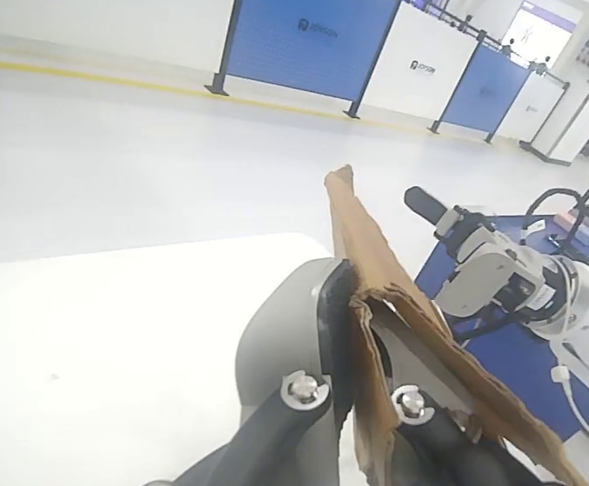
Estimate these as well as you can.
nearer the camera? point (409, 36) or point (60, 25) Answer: point (60, 25)
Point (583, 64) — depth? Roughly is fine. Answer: 4.8 m
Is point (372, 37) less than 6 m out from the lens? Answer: yep
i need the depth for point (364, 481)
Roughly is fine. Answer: 0.4 m
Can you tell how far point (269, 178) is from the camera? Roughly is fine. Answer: 2.5 m
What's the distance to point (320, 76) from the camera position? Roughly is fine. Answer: 3.6 m
